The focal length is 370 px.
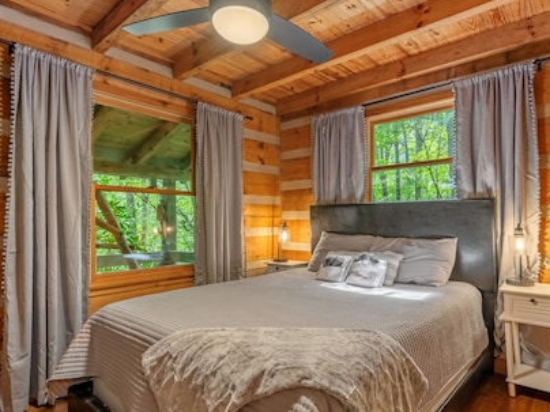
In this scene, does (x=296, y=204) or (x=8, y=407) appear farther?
(x=296, y=204)

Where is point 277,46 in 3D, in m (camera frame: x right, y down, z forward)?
(0.03, -1.28, 3.10)

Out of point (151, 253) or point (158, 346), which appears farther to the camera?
point (151, 253)

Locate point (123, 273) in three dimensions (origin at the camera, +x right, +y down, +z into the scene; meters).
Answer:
(-1.23, 0.57, 3.08)

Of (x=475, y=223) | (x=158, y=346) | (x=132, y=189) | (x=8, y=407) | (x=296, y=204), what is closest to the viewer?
(x=158, y=346)

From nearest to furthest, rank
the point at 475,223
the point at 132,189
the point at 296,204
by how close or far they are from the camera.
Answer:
the point at 475,223 < the point at 132,189 < the point at 296,204

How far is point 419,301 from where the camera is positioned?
2012 mm

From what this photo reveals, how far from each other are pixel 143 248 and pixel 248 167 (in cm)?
139

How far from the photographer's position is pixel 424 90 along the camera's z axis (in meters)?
3.21

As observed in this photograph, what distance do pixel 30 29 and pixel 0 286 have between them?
1.70 metres

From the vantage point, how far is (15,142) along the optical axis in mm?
2490

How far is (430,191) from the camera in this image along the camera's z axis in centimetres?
321

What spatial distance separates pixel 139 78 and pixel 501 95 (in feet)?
9.30

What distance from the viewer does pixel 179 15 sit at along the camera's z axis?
1.97 m

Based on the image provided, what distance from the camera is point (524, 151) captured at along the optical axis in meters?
2.59

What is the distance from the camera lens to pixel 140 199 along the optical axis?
3.30 meters

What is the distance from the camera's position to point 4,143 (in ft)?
8.27

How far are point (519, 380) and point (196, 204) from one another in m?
2.86

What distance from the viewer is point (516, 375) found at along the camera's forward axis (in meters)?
2.30

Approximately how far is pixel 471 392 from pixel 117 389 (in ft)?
6.61

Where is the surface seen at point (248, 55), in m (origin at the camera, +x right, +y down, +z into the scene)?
(-0.21, -1.26, 3.24)

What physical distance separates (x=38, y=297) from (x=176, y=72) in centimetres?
207
